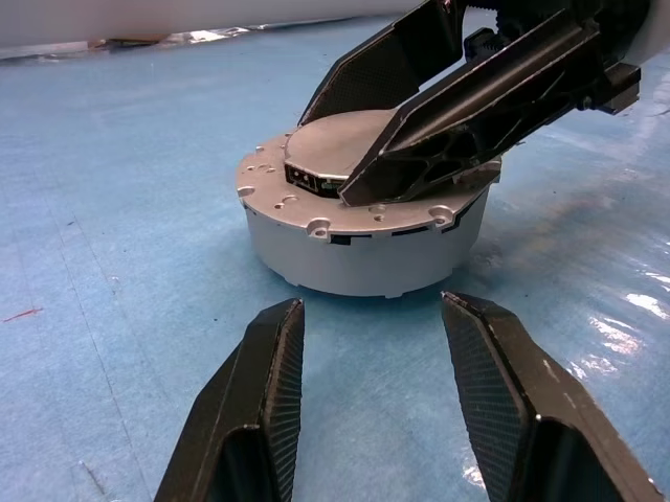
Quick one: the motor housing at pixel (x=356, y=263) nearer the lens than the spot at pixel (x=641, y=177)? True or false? true
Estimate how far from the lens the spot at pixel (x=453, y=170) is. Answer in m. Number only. 0.118
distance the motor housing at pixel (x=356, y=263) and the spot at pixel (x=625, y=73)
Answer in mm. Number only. 95
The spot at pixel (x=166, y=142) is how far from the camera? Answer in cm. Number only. 26.4
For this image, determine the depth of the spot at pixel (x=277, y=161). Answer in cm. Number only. 15.6
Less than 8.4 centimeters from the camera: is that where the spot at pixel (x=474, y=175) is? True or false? false
